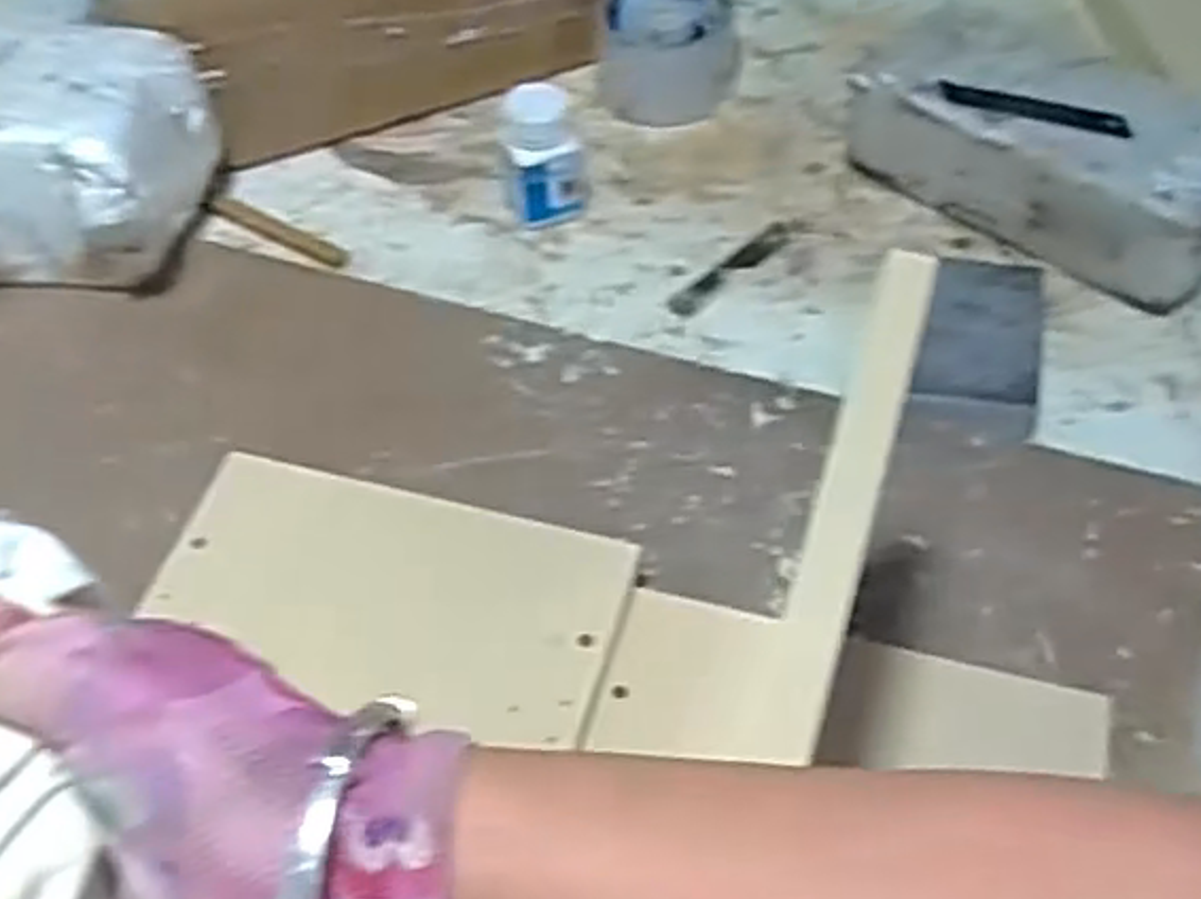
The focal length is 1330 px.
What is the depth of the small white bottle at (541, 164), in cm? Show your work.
Endpoints: (528, 83), (554, 224)
Physical size ≈ 8.1 cm
Apparent size = √((554 − 528)² + (224 − 83)²) = 143 px
Distance = focal length × physical size / apparent size = 1330 × 8.1 / 143 = 75.3 cm
